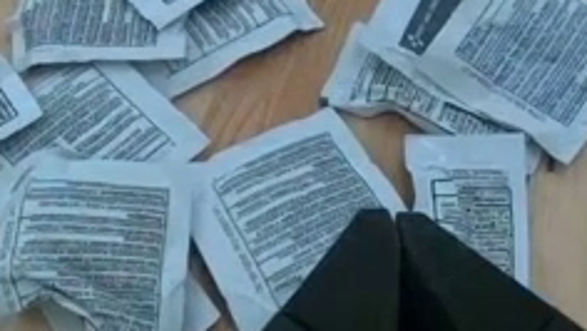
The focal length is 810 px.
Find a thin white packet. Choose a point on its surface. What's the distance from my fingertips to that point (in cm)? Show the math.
Where the fingertips would meet: pixel (394, 242), depth ~ 10.9 cm
Thin white packet: pixel (468, 167), depth ~ 20.7 cm
Forward = object depth - fingertip depth = 20.7 - 10.9 = 9.8 cm
Right of the fingertips ~ 2.9 cm
Down from the fingertips ~ -0.2 cm
Total distance = sqrt(forward**2 + right**2 + down**2) = sqrt(9.8**2 + 2.9**2 + (-0.2)**2) = 10.2 cm
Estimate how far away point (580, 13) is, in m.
0.224
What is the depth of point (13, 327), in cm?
18.5
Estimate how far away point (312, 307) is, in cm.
7.5
